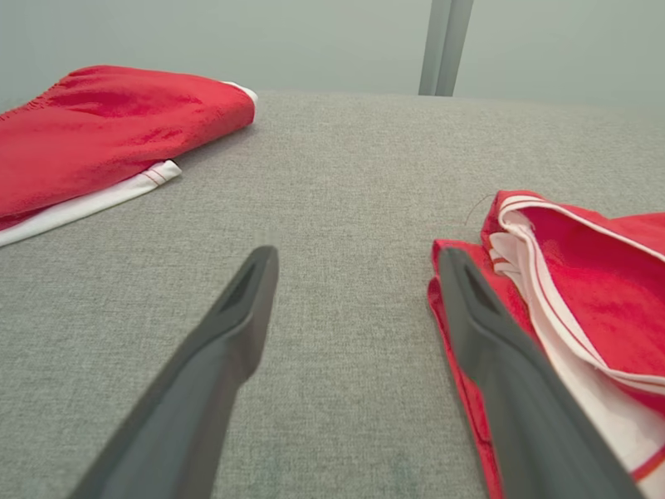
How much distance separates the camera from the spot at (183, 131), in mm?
about 263 millimetres
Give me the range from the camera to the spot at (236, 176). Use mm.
about 267 millimetres
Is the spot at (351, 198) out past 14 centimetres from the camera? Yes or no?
yes
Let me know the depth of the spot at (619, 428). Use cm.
about 14.3 centimetres
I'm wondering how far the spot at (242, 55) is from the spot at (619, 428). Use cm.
about 69.5 centimetres
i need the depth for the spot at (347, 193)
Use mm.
about 258 millimetres
